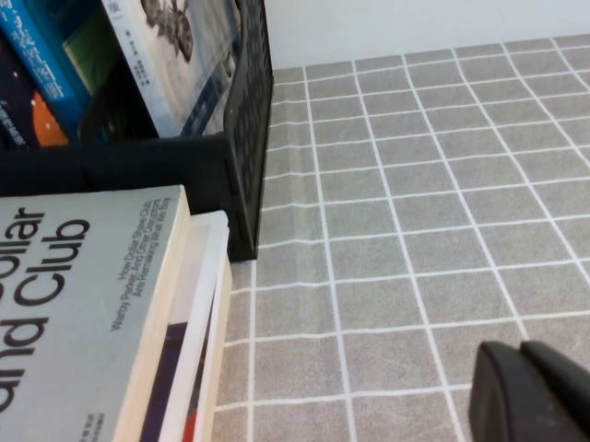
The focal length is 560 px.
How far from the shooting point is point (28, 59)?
33.4 centimetres

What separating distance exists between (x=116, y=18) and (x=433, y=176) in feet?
0.850

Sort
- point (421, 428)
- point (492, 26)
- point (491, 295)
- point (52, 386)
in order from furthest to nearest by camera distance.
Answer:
point (492, 26)
point (491, 295)
point (421, 428)
point (52, 386)

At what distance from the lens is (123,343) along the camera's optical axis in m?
0.242

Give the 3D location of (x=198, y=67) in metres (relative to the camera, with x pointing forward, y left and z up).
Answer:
(0.422, 0.071, 0.125)

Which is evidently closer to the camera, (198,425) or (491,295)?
(198,425)

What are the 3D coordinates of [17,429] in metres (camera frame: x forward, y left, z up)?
(0.214, 0.104, -0.075)

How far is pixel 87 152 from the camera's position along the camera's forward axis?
317 mm

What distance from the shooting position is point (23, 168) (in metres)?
0.324

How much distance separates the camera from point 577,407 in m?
0.090

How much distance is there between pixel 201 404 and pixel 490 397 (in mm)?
174

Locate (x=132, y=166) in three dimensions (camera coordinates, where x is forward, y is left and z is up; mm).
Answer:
(322, 92, 38)

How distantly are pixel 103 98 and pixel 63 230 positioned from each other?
0.110 m

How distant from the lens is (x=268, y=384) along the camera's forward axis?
0.306 metres

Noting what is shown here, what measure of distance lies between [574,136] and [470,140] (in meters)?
0.086

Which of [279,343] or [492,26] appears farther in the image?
[492,26]

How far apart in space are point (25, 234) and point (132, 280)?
0.257 feet

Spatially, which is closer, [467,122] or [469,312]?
[469,312]

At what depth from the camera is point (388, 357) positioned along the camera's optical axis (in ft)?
1.035

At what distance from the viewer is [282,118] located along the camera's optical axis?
530 mm

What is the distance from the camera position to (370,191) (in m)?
0.435

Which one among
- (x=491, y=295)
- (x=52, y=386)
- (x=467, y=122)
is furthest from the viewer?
(x=467, y=122)

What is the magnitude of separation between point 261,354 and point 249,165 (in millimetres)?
132
